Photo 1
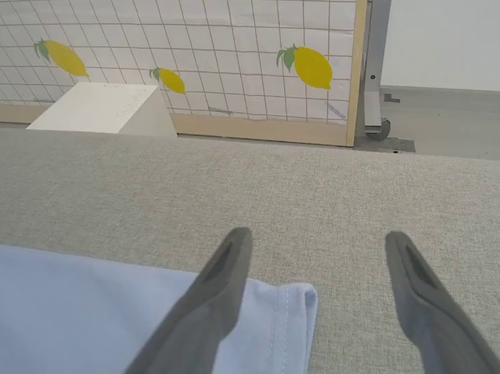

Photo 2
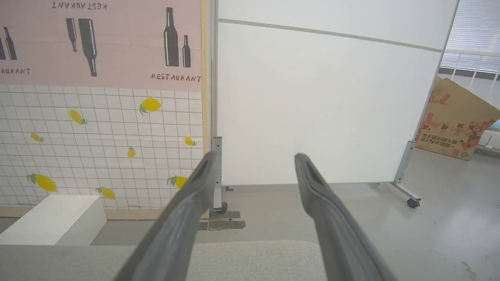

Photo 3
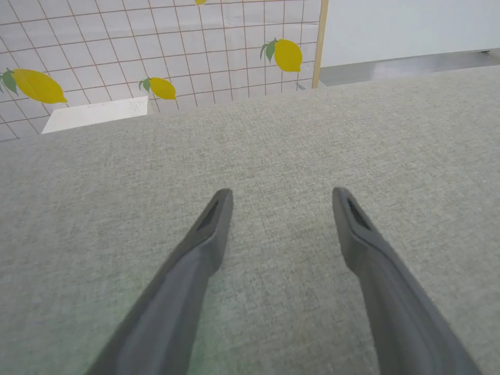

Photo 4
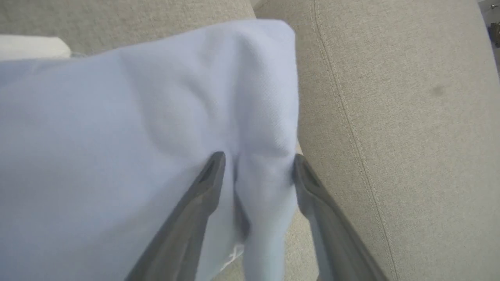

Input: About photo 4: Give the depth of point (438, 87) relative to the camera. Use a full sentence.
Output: The range from the camera to point (438, 87) is 265 mm.
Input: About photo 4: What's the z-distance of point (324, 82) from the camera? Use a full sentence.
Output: The camera sees point (324, 82) at a depth of 269 mm.
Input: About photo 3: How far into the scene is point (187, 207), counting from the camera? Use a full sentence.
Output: The distance between the lens and point (187, 207) is 155 mm.
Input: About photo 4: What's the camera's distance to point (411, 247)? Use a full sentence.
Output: Point (411, 247) lies at roughly 343 mm from the camera.
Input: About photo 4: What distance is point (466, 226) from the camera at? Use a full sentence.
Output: Seen from the camera, point (466, 226) lies at a depth of 326 mm.
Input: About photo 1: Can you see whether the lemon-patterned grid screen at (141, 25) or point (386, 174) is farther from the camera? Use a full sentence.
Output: Of the lemon-patterned grid screen at (141, 25) and point (386, 174), the more remote from the camera is the lemon-patterned grid screen at (141, 25).
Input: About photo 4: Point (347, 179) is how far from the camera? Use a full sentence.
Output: As far as I can tell, point (347, 179) is 309 mm from the camera.
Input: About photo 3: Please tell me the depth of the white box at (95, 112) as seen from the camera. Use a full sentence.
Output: Along the camera's viewing axis, the white box at (95, 112) is 628 mm out.
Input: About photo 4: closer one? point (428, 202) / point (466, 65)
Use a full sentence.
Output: Looking at point (428, 202) and point (466, 65), the camera sits closer to point (466, 65).
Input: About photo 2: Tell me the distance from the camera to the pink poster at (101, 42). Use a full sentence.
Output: The depth at the pink poster at (101, 42) is 644 mm.
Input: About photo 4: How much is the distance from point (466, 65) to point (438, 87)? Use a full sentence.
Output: The estimated distance from point (438, 87) to point (466, 65) is 64 mm.
